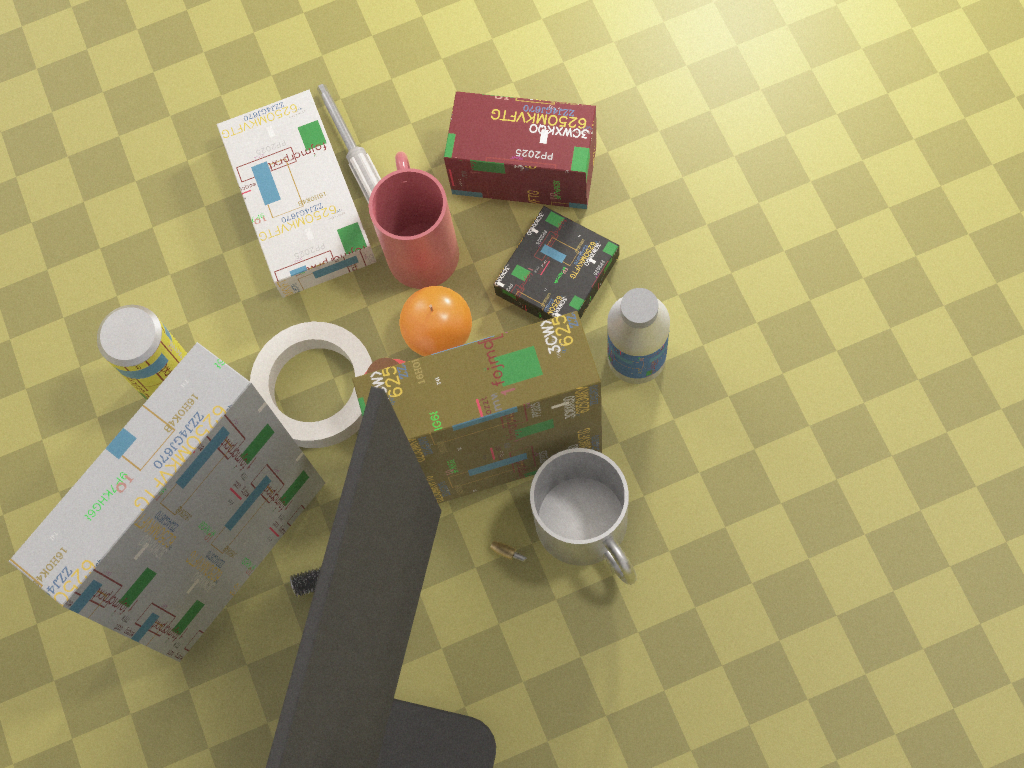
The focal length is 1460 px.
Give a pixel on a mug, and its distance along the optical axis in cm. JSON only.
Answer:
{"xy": [412, 214], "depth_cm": 131.0}

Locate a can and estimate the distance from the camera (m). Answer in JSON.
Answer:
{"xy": [139, 347], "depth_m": 1.169}

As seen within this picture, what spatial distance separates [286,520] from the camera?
4.051 ft

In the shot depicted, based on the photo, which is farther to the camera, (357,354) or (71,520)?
(357,354)

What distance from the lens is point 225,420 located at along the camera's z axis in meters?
1.002

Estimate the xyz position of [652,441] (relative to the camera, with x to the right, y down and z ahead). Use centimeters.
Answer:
(12.1, 4.9, 125.6)

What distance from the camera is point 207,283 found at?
1329 millimetres

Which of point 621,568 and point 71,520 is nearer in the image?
point 71,520

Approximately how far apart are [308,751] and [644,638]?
40.5 cm

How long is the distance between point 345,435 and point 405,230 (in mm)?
200

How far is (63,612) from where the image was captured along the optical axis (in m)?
1.242

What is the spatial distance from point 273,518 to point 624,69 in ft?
1.746

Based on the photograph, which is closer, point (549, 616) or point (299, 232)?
point (549, 616)

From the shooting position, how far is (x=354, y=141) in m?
1.352

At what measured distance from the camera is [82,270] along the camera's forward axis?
52.80 inches

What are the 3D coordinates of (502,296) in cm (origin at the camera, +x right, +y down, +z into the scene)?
(-0.8, -7.8, 130.1)

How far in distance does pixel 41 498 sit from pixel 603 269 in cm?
52.9

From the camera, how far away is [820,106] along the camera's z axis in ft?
4.416

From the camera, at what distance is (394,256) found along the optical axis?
1255 mm
